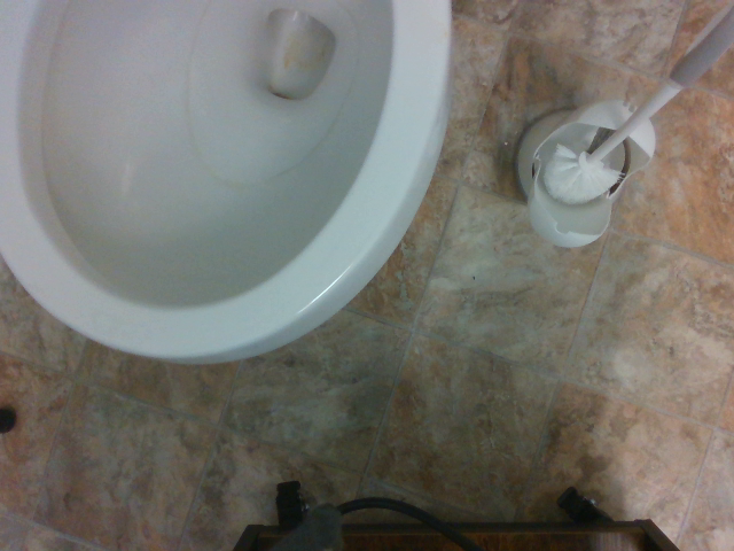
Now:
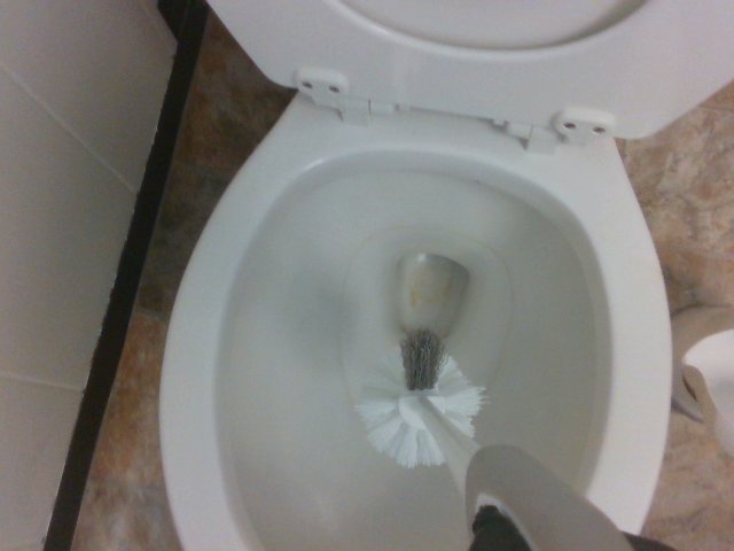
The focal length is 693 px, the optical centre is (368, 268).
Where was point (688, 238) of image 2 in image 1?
[581, 41]
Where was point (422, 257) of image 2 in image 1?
[296, 16]
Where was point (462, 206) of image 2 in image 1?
out of view
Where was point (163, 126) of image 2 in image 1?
out of view
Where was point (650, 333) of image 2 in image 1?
[423, 88]
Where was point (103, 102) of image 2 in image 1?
out of view
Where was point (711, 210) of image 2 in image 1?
[611, 16]
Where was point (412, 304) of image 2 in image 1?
[285, 65]
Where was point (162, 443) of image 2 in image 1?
out of view
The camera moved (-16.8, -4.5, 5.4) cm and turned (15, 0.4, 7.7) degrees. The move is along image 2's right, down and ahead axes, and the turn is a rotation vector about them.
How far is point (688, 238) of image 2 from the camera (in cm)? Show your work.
Match in image 1: (581, 41)
Lens distortion: small
Without the rotation = (581, 41) rotated by (-15, -0.4, -7.7) degrees = (546, 205)
Disparity in x = 546 - 688 = -142 px
Pixels from centre = 546 - 368 = 178 px
Depth = (focal length * move right - pixels from centre * move ahead) / disparity = (693 * (-16.8) - 178 * 5.4) / (-142) = (-11642.4 - 961.2) / (-142) = -12603.6 / (-142) = 88.8 cm
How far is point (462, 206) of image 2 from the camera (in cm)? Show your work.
Match in image 1: out of view, so can't triangulate
Depth by eye: about 63.8 cm
